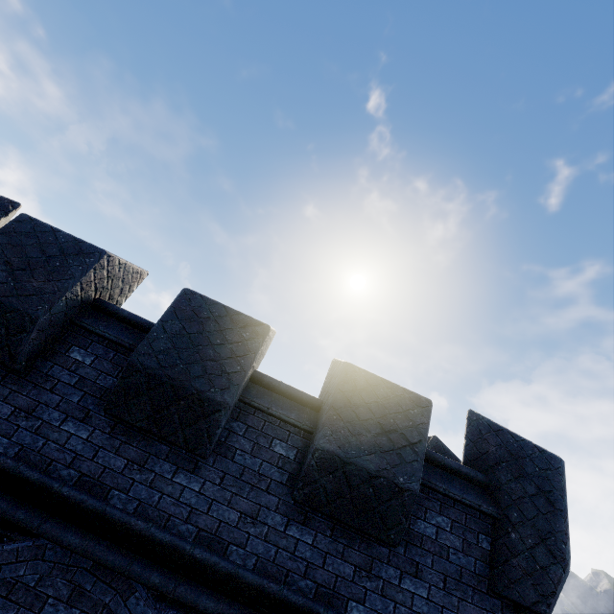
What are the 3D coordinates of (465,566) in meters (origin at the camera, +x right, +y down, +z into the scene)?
(1.99, 3.26, 3.85)

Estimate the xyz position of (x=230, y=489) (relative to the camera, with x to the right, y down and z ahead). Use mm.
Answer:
(-928, 2224, 3736)

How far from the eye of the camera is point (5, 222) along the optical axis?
567 centimetres

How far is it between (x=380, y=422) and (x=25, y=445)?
4.22m

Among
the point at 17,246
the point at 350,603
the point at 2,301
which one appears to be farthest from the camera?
the point at 17,246

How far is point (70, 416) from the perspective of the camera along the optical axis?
12.3ft

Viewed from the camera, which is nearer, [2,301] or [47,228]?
[2,301]

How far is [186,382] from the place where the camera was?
3.72 meters

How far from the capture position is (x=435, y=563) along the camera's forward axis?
3803 millimetres

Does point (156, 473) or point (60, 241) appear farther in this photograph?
point (60, 241)

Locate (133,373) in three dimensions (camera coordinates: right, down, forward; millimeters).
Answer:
(-2087, 803, 3699)

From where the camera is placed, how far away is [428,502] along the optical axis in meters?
4.12

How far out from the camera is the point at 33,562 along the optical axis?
339 centimetres

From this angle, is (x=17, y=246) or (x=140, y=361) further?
(x=17, y=246)

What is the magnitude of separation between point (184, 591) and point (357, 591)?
6.28 feet

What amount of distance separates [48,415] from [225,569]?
2750 mm

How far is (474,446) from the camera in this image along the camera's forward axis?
4812mm

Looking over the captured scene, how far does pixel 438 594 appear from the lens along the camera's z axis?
12.0 ft

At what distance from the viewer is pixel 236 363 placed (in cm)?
395

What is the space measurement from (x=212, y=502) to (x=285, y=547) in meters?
1.00

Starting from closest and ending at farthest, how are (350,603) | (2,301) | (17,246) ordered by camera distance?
1. (350,603)
2. (2,301)
3. (17,246)

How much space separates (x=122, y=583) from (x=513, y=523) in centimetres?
484

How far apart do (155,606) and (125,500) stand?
4.07 ft
